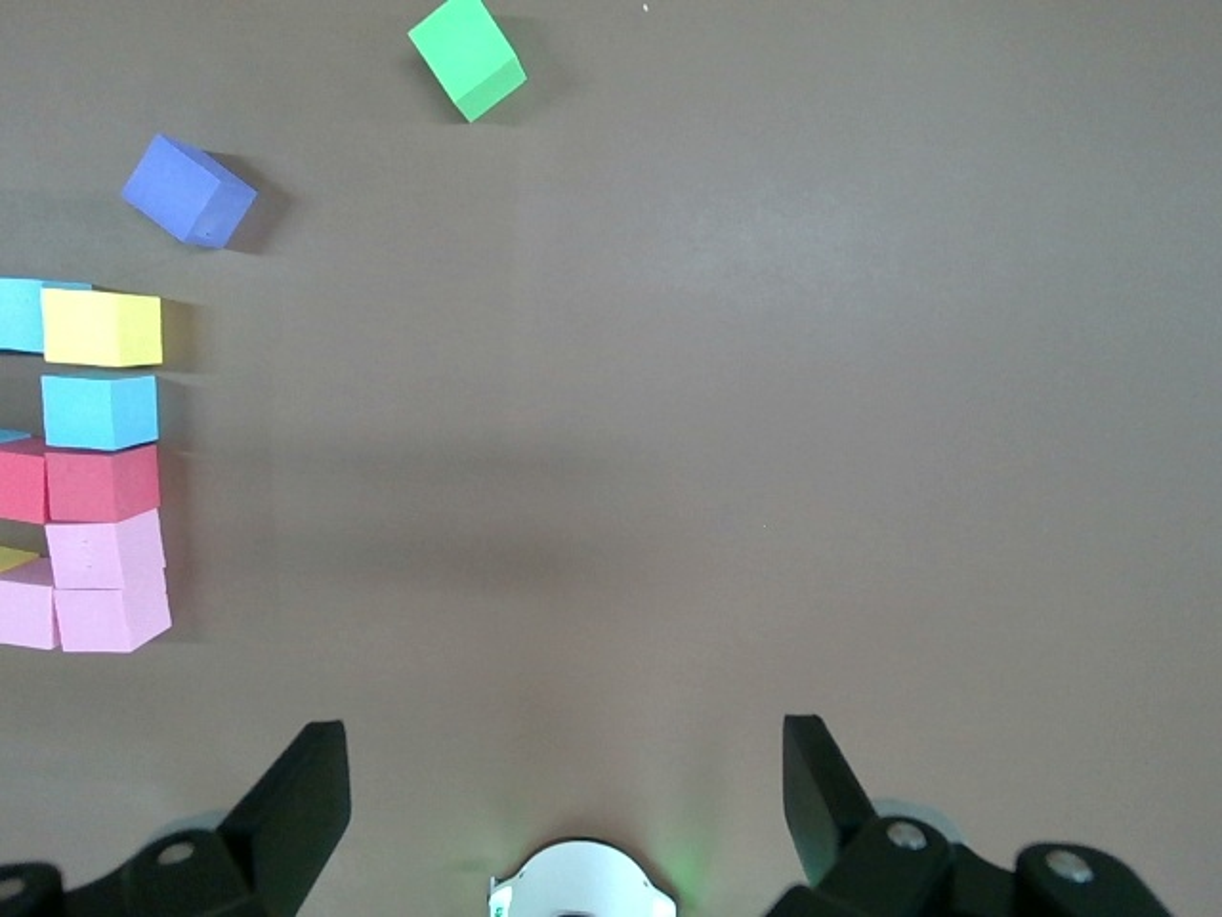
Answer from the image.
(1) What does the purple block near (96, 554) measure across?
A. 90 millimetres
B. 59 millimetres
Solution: B
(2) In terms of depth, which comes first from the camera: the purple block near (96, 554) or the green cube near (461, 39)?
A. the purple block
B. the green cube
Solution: B
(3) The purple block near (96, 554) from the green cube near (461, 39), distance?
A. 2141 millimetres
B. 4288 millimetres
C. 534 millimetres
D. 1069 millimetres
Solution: C
